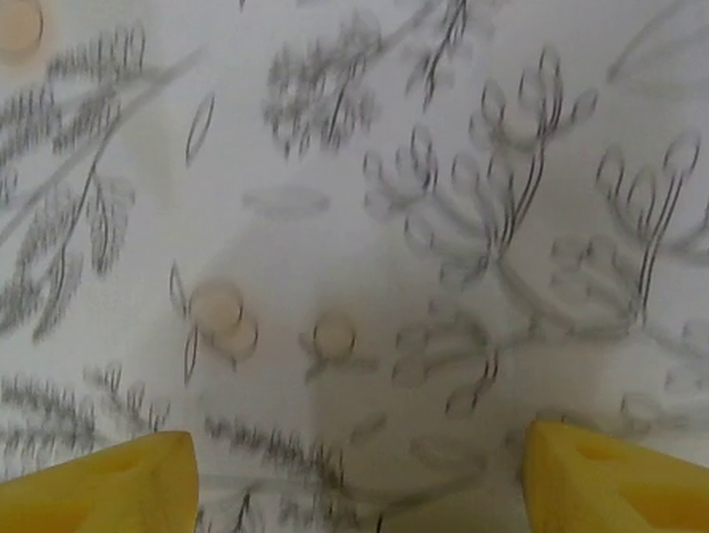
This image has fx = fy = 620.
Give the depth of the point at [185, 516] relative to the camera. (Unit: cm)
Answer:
9
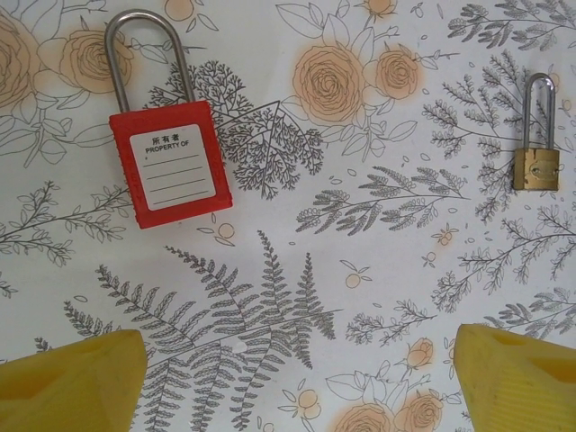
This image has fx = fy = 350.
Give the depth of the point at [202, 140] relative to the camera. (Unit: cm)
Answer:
14
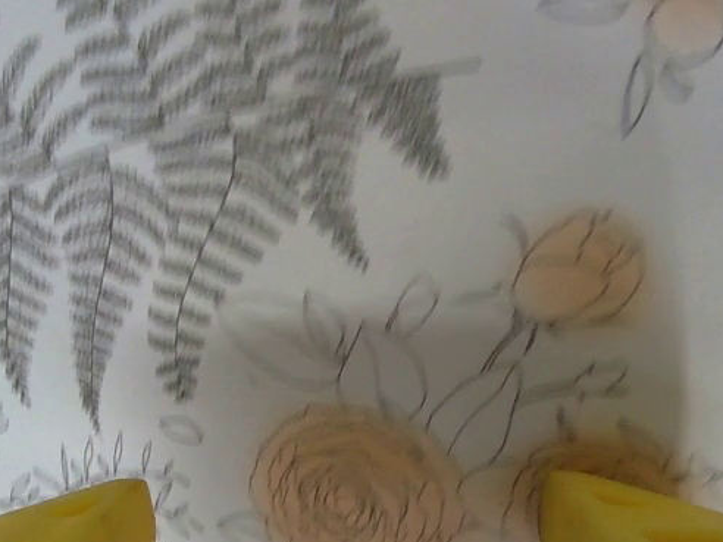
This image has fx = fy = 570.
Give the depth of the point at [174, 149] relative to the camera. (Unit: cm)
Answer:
10
